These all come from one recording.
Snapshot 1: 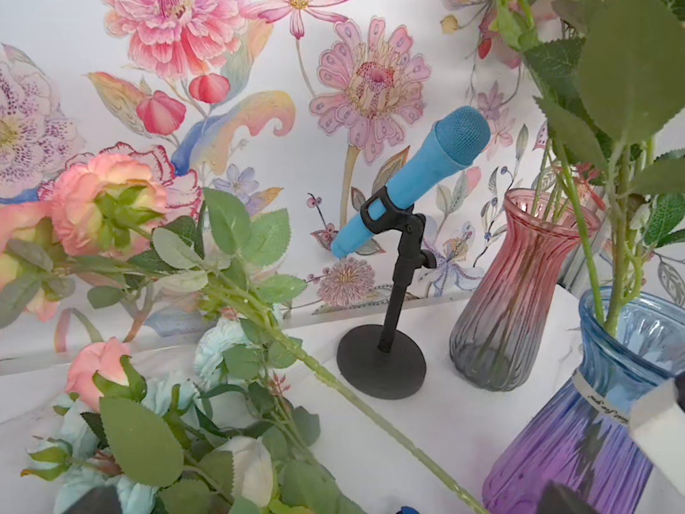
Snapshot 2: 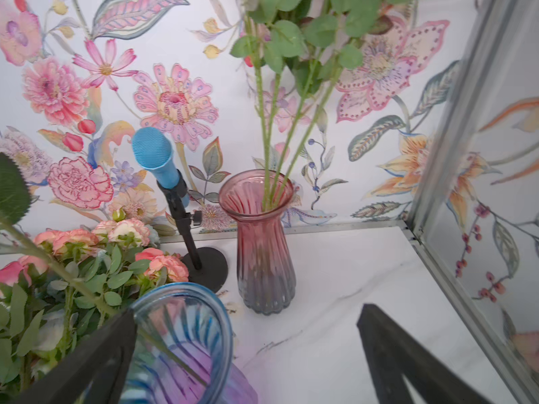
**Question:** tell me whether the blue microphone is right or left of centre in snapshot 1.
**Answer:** Right.

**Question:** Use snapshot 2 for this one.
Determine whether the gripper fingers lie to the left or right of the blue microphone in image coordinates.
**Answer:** Right.

